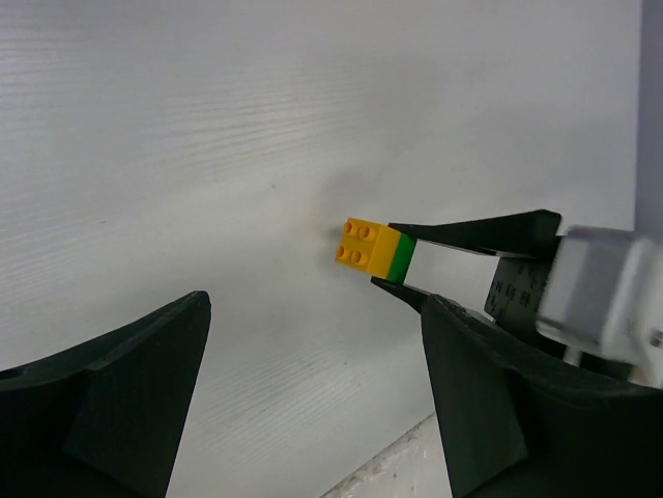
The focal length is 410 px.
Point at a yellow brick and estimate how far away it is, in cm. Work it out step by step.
Location: (367, 249)
Edges: (342, 237), (394, 255)
Apparent size = √((394 - 342)² + (255 - 237)²) = 55 px
Real size ≈ 3.6 cm
Depth = focal length × real size / apparent size = 410 × 3.6 / 55 = 26.8 cm
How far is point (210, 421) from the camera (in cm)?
27.3
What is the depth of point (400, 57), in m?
0.320
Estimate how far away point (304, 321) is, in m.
0.304
